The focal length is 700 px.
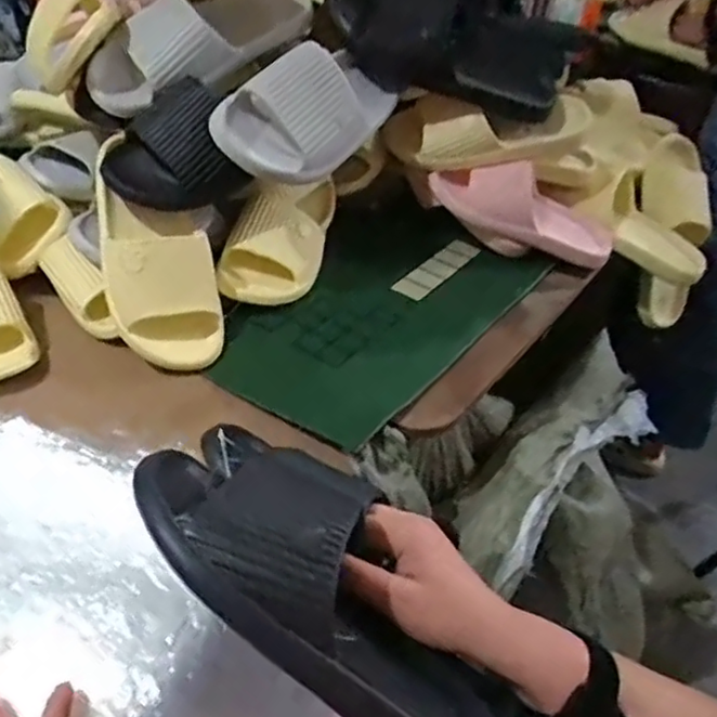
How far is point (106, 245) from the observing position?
705 mm

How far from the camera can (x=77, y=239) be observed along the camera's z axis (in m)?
0.733

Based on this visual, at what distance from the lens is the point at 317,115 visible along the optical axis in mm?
697

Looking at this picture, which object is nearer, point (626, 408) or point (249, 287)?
point (249, 287)

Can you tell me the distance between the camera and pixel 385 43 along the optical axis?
0.877 m

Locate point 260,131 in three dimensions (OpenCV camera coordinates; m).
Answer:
(-0.096, -0.223, 0.687)

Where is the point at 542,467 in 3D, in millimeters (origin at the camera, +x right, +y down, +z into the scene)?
(198, 117, 754)

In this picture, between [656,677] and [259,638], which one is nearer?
[259,638]

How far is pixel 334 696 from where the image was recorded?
1.206 feet

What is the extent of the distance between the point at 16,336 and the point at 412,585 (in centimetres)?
48.8

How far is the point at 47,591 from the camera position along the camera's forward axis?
495mm

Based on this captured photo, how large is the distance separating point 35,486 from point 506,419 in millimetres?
547

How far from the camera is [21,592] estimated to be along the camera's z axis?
1.617 feet

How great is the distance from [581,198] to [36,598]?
82.0 cm

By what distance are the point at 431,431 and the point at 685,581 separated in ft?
2.109

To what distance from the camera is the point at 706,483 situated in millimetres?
1619

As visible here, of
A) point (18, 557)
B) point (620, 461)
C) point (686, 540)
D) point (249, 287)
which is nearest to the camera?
point (18, 557)

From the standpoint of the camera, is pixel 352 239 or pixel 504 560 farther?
pixel 352 239

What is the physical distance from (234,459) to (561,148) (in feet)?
2.186

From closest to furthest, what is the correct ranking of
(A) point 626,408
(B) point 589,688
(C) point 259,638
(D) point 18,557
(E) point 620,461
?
(C) point 259,638
(B) point 589,688
(D) point 18,557
(A) point 626,408
(E) point 620,461

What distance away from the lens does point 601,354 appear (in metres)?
0.941

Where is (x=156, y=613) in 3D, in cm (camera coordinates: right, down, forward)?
(-14.2, 17.9, 49.1)

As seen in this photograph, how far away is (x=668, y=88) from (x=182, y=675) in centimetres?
152.1
